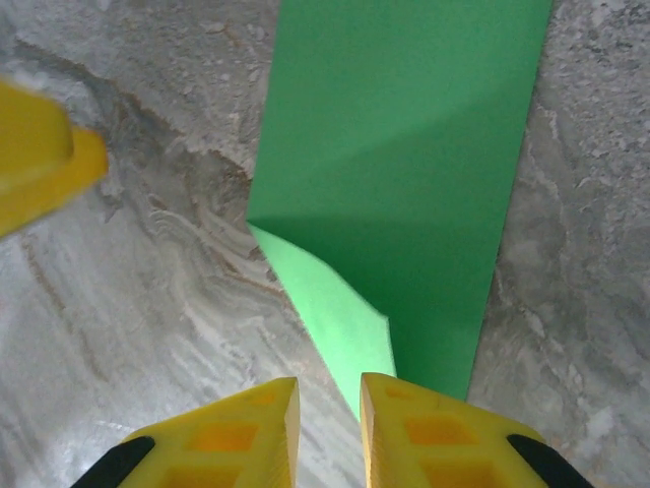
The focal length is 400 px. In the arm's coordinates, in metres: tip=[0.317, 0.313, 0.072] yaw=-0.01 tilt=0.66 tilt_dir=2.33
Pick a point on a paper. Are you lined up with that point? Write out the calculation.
Paper: pixel (406, 153)
Where the gripper would land if lowered straight down: (390, 354)
Error right in the picture ≈ 0.004 m
Error up in the picture ≈ 0.067 m
Picture right, in the arm's axes = (cos(yaw), sin(yaw)) = (cos(-0.01), sin(-0.01)) = (1.000, -0.010)
Picture up, in the arm's axes = (-sin(yaw), cos(yaw)) = (0.010, 1.000)
Move = error right × picture right + error up × picture up = 0.004 × (1.000, -0.010) + 0.067 × (0.010, 1.000) = (0.005, 0.067) m
New position = tip + move = (0.317, 0.313) + (0.005, 0.067) = (0.322, 0.380) m
Length of the move = √(0.005² + 0.067²) = 0.067 m
Lined up (within 0.02 m)? 0.067 ≥ 0.02, so no
